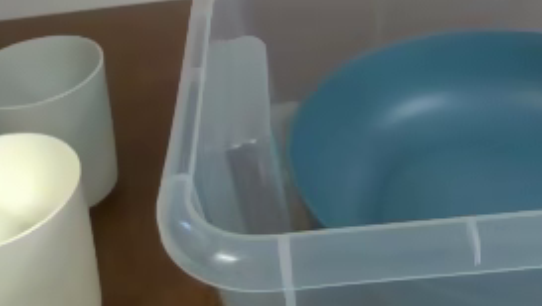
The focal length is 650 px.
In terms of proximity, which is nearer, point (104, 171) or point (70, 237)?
point (70, 237)

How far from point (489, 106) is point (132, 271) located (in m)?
0.220

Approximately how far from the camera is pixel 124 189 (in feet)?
1.279

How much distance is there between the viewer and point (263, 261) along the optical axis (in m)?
0.149

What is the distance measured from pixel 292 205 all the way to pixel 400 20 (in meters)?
0.158

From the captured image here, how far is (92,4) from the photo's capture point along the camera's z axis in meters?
0.609

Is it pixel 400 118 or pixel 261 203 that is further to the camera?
pixel 400 118

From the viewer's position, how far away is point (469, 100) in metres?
0.377

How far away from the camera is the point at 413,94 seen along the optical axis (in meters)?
0.376

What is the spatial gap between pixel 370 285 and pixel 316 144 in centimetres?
18.2

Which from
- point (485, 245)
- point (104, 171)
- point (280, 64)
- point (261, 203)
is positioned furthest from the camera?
point (280, 64)

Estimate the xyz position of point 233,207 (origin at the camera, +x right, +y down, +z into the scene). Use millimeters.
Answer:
(-12, 17, 212)

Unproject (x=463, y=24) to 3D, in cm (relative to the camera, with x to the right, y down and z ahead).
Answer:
(11.9, -7.9, 39.4)

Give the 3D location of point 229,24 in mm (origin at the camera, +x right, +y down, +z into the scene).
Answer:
(-19, -58, 286)

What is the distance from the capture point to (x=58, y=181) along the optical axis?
0.294 meters

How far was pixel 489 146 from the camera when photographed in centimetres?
36.6

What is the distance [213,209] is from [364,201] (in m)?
0.175

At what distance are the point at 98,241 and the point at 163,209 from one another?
0.210 metres

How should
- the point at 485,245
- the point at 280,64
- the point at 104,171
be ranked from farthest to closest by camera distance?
the point at 280,64 > the point at 104,171 > the point at 485,245

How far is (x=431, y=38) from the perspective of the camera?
0.374 m

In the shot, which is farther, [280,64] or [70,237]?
[280,64]

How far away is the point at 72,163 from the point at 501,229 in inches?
7.67

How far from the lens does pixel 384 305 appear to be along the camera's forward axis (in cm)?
16.4
